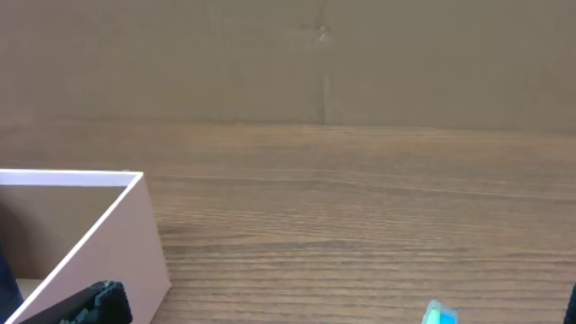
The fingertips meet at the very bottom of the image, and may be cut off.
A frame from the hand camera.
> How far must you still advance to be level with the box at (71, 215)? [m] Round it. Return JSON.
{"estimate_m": 0.21}
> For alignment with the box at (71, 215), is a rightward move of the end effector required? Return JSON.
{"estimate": false}
